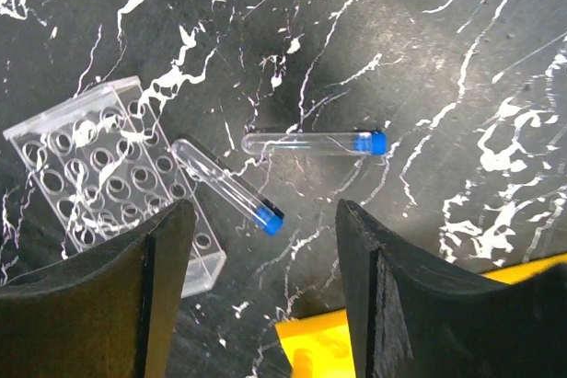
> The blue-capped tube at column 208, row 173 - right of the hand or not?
no
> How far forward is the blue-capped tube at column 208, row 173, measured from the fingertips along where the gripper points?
Looks like 7.5 cm.
